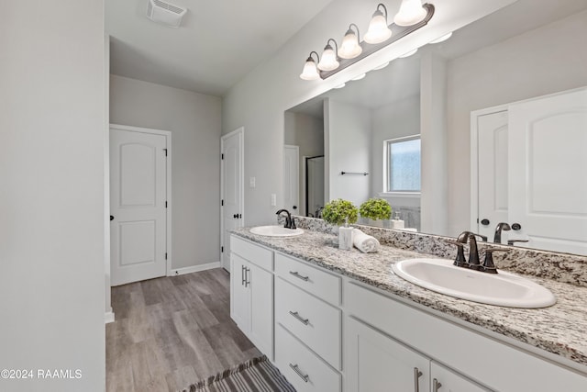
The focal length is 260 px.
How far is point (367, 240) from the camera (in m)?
1.423
